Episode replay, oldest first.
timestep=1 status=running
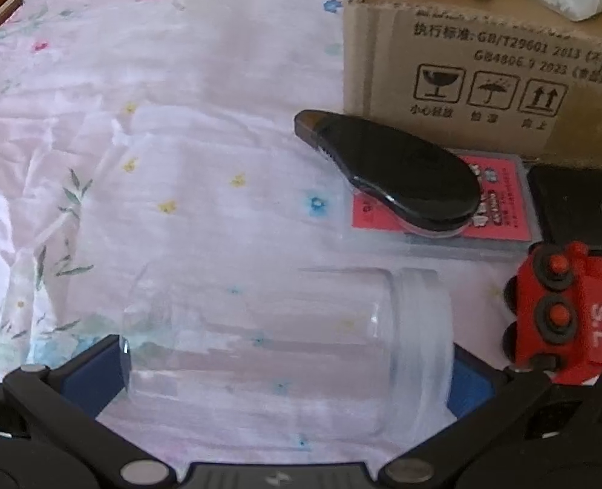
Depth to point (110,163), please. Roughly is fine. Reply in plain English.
Depth: 8in.

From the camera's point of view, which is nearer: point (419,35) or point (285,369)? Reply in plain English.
Point (285,369) is closest.

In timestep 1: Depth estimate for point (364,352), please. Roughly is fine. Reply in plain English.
I'd say 5in.

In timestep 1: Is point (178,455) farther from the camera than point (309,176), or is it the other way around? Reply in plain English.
Point (309,176), it's more distant.

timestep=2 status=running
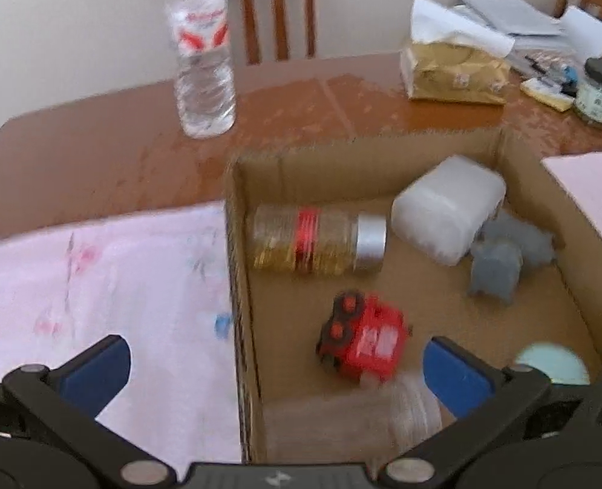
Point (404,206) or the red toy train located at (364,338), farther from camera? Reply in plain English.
My answer is point (404,206).

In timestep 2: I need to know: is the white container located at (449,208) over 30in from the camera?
No

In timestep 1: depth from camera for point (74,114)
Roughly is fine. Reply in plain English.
It's about 9in away.

